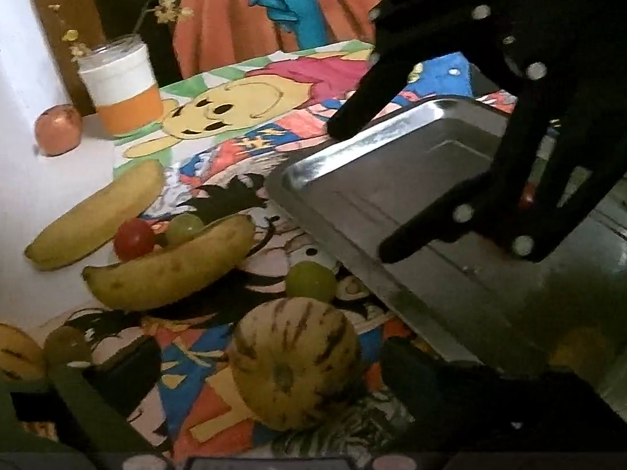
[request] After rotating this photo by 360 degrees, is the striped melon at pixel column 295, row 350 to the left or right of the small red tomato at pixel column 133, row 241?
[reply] right
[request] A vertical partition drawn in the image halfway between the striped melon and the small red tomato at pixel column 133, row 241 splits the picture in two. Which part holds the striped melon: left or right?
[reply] right
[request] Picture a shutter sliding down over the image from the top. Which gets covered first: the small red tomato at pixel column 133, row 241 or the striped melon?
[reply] the small red tomato
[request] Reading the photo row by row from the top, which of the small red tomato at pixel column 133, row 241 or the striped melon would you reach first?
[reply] the small red tomato
